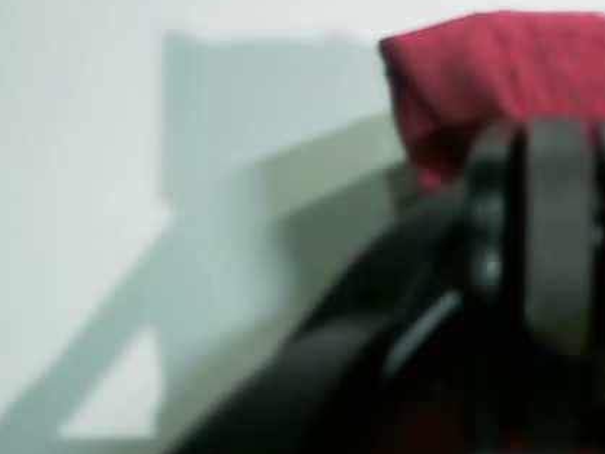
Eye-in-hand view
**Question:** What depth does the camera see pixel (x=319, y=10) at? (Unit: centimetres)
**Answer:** 16 centimeters

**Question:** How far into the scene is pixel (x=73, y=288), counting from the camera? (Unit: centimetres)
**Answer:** 16 centimeters

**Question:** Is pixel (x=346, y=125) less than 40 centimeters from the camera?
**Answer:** Yes

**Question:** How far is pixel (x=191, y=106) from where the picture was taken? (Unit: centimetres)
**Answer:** 16 centimeters

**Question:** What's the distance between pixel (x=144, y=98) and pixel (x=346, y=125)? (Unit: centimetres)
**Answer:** 4 centimeters

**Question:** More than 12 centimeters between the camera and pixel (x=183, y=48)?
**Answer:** Yes

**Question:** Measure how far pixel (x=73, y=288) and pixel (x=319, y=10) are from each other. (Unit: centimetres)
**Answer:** 7 centimeters

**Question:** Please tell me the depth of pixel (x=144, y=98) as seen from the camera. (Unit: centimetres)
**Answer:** 16 centimeters

